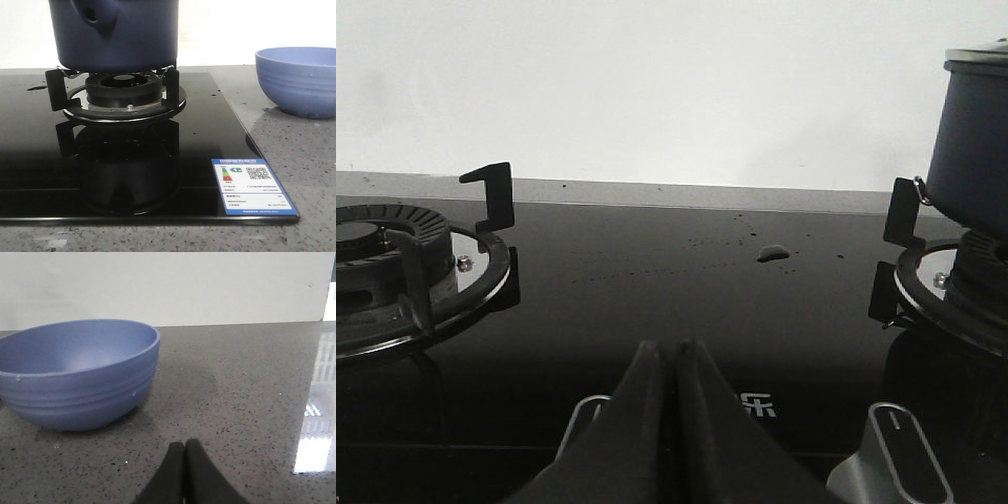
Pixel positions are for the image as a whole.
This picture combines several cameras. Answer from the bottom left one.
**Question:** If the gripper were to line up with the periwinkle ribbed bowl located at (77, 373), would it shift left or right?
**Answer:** left

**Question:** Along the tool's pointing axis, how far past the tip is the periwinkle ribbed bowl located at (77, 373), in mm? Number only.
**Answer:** 82

